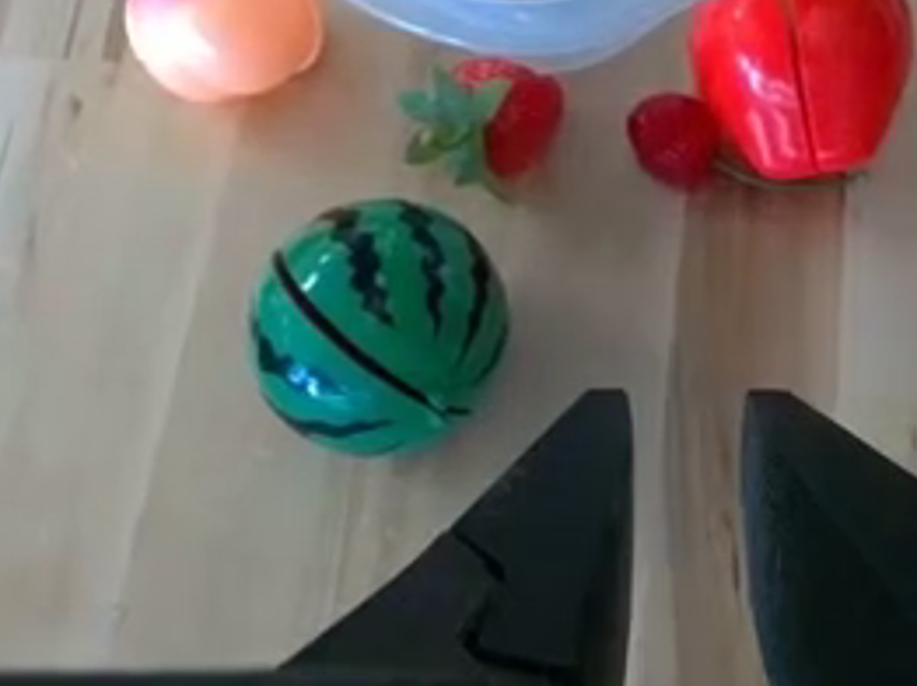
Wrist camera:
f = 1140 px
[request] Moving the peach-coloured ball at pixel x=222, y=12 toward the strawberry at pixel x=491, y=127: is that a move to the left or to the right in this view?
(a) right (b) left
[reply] a
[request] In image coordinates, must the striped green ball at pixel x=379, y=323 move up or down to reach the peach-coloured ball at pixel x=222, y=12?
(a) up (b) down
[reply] a
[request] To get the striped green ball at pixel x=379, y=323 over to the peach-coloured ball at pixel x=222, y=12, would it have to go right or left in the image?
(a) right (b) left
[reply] b
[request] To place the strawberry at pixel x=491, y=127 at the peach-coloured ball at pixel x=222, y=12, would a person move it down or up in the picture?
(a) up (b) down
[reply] a
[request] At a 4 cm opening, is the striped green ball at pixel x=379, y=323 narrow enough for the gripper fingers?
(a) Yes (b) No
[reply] b
